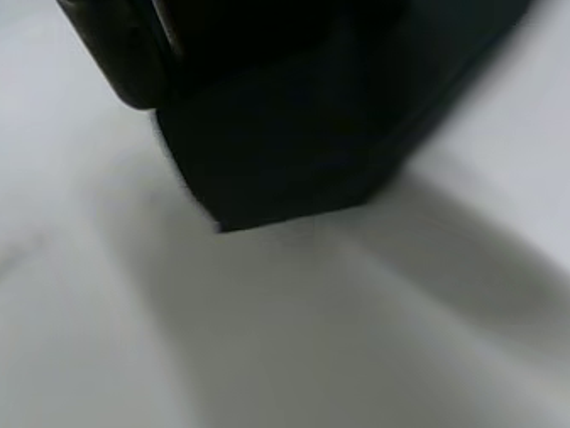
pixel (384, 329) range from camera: 6.9 inches
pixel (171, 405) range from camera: 7.3 inches
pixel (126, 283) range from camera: 8.3 inches
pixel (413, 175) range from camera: 7.5 inches
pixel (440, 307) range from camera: 6.8 inches
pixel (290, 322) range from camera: 7.3 inches
